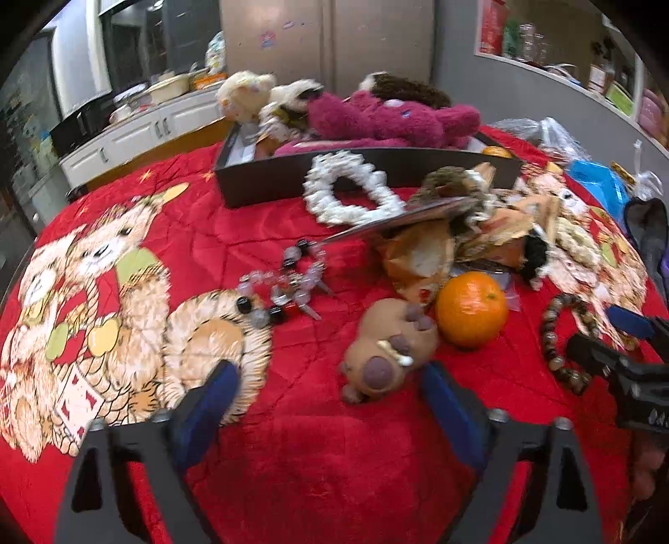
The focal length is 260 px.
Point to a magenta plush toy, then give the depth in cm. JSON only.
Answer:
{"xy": [393, 117], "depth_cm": 19.6}

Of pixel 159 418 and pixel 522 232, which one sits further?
pixel 522 232

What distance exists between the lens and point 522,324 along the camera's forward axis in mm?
125

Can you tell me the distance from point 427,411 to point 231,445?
0.089 metres

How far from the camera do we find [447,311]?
0.112 m

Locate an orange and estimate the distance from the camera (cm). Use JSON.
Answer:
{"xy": [471, 309], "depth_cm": 10.4}

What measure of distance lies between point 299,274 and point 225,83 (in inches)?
10.65

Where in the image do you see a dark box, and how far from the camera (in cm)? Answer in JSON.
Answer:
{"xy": [268, 184], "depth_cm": 18.7}

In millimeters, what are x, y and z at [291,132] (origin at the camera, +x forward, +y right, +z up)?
(214, -36, 152)

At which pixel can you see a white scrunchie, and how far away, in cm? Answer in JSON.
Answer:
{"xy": [351, 193], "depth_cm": 19.4}

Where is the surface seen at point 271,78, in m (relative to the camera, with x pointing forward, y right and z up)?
(0.223, -0.069, 0.248)

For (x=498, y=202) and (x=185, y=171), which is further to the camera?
(x=185, y=171)

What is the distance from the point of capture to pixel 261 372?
11.5 cm

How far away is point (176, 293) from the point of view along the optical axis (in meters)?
0.143

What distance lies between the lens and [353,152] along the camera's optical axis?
7.03 inches

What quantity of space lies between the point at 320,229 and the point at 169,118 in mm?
1555

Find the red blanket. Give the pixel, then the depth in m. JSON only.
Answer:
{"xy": [318, 469], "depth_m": 0.087}

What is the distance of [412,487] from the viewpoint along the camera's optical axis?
0.260ft

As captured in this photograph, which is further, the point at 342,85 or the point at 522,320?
the point at 342,85

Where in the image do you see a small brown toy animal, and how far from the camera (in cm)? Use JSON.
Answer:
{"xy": [387, 356], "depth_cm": 9.5}

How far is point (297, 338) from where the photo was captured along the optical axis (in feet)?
0.414

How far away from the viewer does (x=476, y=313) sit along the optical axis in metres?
0.103

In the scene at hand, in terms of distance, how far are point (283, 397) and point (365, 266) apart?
89 millimetres
